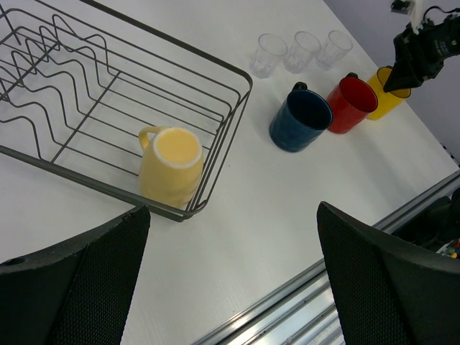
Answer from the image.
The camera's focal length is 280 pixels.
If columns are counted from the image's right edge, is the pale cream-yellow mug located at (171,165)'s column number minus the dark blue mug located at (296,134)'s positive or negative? positive
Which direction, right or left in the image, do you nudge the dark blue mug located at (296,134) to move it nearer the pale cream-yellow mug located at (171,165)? left
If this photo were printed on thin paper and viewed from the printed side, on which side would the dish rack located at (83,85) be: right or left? left
